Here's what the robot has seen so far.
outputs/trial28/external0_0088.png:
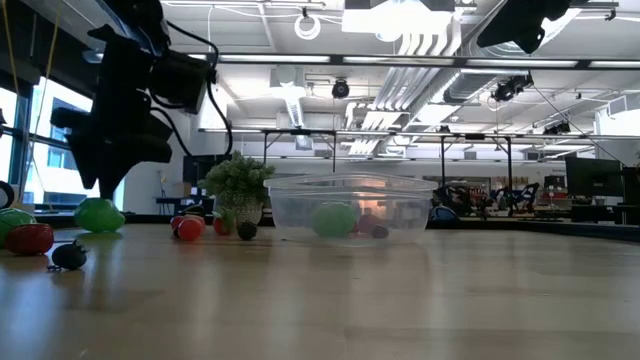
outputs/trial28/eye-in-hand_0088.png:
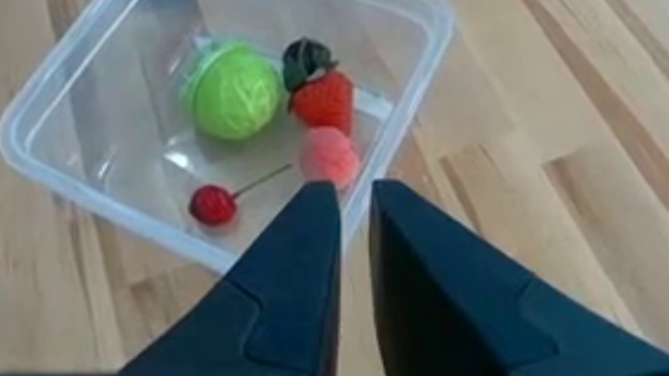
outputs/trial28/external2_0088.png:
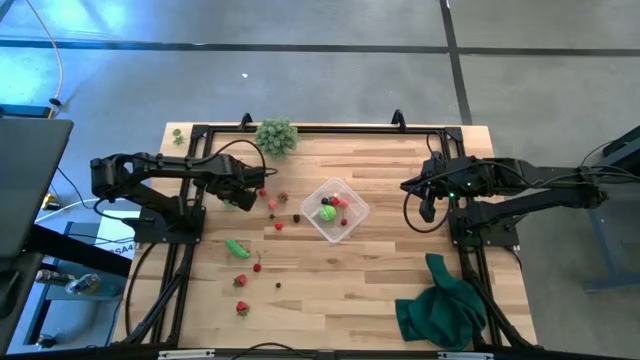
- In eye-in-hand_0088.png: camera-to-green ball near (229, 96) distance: 15.3 inches.
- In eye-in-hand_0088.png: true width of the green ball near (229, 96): 1.7 inches.
